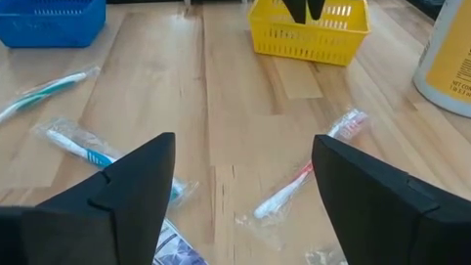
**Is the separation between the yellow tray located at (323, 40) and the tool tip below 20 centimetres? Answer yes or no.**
no

